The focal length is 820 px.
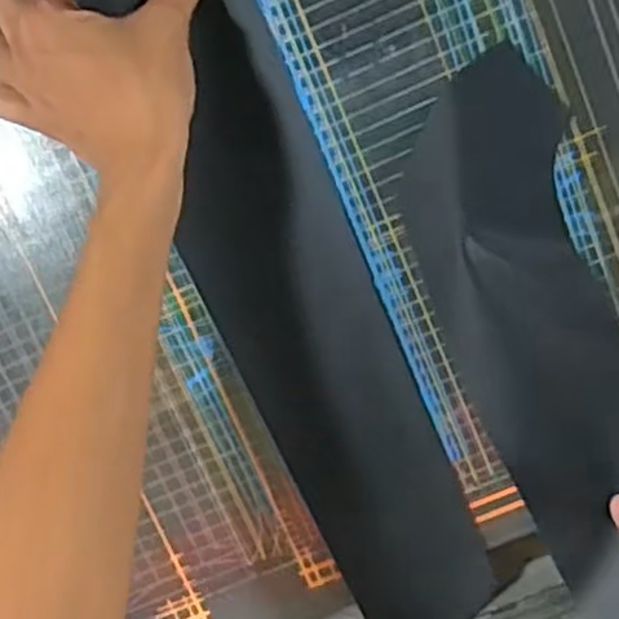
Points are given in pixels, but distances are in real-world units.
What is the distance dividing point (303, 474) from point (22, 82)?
262mm

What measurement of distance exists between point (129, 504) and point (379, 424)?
0.186 meters

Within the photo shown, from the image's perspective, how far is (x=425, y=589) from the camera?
19.42 inches

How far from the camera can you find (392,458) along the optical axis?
0.483 m

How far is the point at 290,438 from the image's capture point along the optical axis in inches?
18.94

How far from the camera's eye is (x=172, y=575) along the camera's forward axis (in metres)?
0.502

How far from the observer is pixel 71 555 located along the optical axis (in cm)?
30.3

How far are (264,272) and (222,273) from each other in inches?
0.93

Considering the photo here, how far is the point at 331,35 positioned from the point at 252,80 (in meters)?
0.049

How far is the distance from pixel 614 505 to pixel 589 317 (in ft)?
0.366

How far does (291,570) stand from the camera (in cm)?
49.9

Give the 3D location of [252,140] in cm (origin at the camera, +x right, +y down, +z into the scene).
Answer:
(-3.1, -9.3, 46.3)

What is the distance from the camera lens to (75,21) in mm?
399

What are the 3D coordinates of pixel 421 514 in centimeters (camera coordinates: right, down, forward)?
(6.8, 12.4, 48.8)

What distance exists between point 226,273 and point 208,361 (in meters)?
0.053

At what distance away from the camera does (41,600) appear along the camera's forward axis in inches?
11.52

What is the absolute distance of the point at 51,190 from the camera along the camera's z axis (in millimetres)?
480

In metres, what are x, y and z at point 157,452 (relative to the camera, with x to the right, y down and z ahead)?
(-0.092, 0.087, 0.490)
